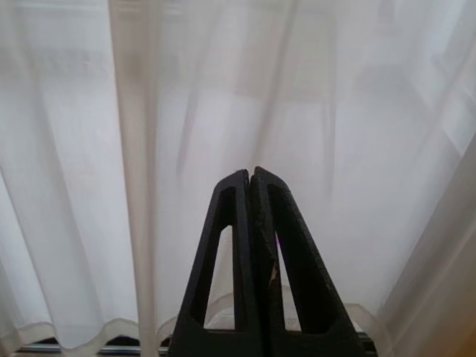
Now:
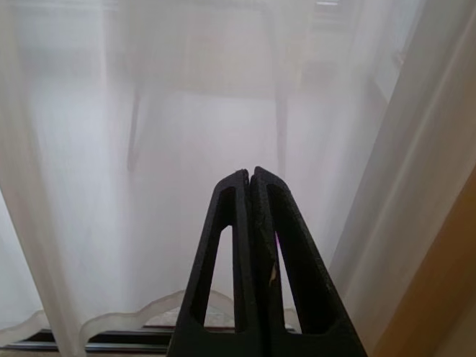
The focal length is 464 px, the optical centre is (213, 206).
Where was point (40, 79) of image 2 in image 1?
[171, 87]
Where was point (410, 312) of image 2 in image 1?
out of view
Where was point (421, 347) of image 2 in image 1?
out of view
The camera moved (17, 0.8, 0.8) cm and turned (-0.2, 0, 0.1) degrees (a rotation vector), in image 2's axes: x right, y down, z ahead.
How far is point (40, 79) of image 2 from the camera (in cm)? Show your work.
Same point in image 1: (171, 87)
Lens distortion: small
Without the rotation = (171, 87) rotated by (0.2, 0, -0.1) degrees = (171, 85)
Shift in x = 171 - 40 = 131 px
Pixels from centre = 171 - 213 = -42 px
Depth = (focal length * move right - pixels from centre * move ahead) / shift = (464 * 17 - (-42) * 0.8) / 131 = (7888 - (-33.6)) / 131 = 7921.6 / 131 = 60.5 cm
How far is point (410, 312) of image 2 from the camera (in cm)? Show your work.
Same point in image 1: out of view, so can't triangulate
Depth ≈ 80.5 cm
